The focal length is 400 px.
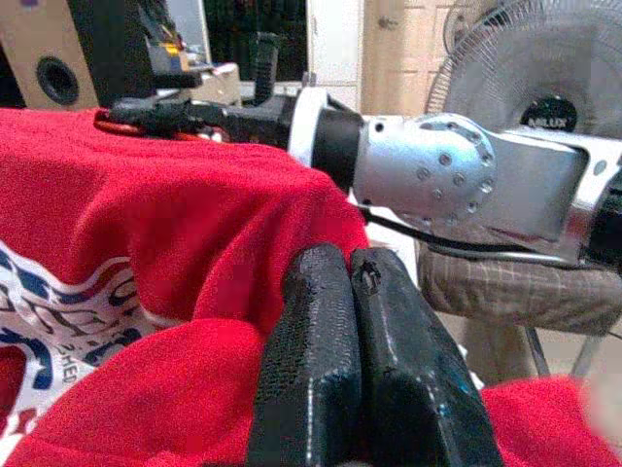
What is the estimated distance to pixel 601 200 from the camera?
182mm

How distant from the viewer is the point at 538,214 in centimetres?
20.2

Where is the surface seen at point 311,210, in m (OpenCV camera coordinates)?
(-0.001, -0.006, 0.102)

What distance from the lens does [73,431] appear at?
0.090m

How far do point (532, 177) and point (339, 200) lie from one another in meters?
0.135

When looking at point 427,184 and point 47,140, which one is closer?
point 47,140

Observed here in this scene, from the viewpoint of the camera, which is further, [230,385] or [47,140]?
[47,140]

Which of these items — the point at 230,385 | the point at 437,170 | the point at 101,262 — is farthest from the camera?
the point at 437,170

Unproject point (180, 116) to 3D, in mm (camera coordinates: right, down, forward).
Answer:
(-69, -60, 202)

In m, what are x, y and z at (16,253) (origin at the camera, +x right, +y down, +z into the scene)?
(-0.122, 0.009, 0.159)

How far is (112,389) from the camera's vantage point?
0.092 m

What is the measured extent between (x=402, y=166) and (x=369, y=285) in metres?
0.129

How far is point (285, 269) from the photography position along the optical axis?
10.2 cm

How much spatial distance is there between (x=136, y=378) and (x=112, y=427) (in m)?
0.011

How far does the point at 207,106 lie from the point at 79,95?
36.09 inches

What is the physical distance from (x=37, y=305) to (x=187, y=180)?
0.117 metres

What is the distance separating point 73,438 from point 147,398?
0.018 metres

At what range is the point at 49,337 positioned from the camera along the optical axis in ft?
0.675

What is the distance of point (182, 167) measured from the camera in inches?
4.24

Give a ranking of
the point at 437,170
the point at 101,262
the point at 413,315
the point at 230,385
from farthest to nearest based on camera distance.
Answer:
the point at 437,170 → the point at 101,262 → the point at 230,385 → the point at 413,315

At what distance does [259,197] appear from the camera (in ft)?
0.329

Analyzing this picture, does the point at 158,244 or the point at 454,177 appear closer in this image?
the point at 158,244

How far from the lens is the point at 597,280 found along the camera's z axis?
891 mm
